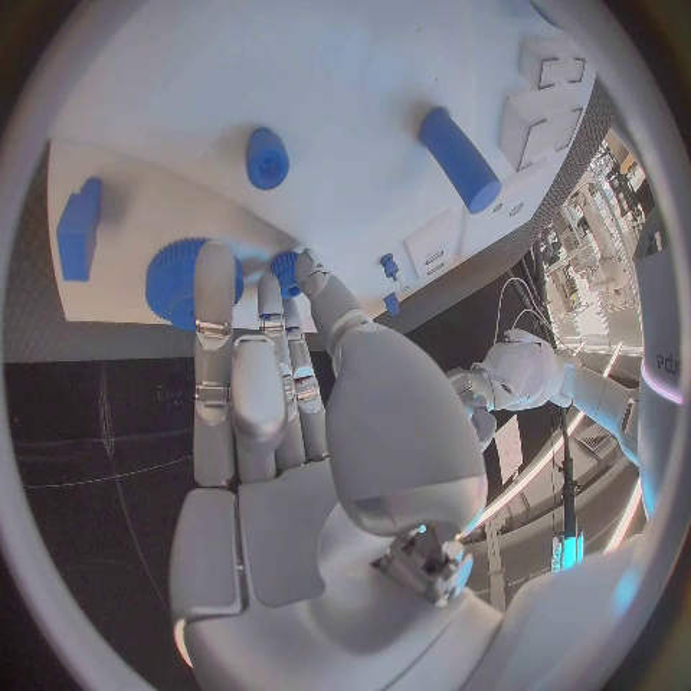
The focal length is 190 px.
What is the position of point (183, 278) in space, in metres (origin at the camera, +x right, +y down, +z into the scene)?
(-0.078, -0.027, 0.077)

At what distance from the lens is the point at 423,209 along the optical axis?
0.129 meters

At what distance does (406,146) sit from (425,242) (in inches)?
4.30

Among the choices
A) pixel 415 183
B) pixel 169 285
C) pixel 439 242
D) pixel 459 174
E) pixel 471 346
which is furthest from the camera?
pixel 471 346

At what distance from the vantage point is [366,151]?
0.227 ft

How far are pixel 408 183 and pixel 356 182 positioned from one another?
3.5 cm

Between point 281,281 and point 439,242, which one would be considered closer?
point 281,281

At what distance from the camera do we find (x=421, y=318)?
572mm

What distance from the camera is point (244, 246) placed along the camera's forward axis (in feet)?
0.326

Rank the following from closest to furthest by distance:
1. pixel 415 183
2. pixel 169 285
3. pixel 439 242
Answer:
pixel 169 285 → pixel 415 183 → pixel 439 242

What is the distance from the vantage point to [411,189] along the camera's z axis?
0.333ft

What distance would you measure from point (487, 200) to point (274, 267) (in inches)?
4.74

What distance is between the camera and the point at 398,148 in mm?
70

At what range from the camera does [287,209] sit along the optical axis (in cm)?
8.2

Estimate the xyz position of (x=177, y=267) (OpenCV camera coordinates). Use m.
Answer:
(-0.079, -0.030, 0.073)

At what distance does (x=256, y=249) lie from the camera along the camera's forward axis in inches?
4.19

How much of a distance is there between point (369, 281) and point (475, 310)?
763 millimetres

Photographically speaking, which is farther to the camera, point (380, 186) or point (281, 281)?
point (281, 281)

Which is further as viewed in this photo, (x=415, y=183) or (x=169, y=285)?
(x=415, y=183)

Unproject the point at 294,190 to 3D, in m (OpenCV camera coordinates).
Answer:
(-0.020, -0.054, 0.074)

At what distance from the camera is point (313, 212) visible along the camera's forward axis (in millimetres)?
91

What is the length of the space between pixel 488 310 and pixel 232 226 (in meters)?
0.943

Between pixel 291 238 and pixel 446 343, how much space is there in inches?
33.18
